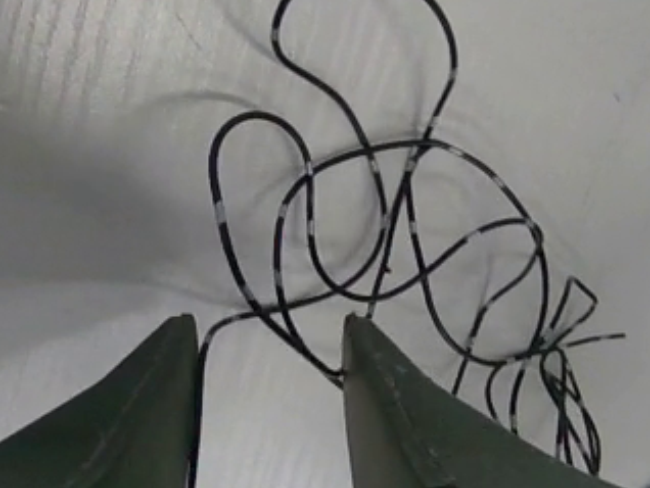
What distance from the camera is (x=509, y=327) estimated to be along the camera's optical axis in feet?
0.738

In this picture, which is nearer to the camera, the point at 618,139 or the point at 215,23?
the point at 215,23

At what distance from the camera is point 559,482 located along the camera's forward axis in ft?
0.242

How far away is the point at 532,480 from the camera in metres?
0.074

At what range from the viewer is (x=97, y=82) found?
0.132 metres

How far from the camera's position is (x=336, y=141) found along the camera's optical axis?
166 mm

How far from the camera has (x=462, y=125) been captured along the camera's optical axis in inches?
7.29

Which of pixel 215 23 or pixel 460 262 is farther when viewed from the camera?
pixel 460 262

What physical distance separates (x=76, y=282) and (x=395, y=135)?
0.246 ft

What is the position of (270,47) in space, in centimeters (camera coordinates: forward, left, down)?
(14.9, 1.1, -3.7)

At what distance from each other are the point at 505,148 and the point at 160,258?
91mm

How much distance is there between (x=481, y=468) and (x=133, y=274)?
0.090 meters

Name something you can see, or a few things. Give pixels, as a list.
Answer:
- cables (403, 209)

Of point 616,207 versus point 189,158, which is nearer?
point 189,158

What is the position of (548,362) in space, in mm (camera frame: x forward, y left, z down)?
(243, -66, 36)

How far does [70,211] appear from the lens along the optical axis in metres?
0.138

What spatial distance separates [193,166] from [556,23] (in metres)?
0.097

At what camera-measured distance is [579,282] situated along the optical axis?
23.6 cm
